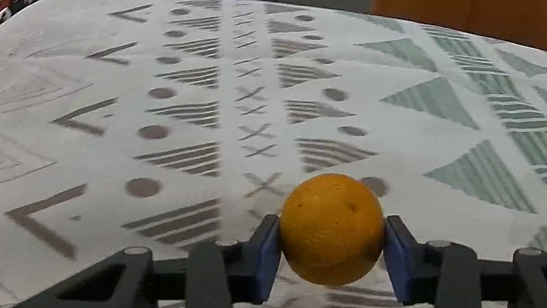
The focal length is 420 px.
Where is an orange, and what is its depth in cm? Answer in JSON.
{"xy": [331, 221], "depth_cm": 12.6}
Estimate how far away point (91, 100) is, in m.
0.24
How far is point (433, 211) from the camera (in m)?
0.23
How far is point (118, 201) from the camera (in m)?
0.18
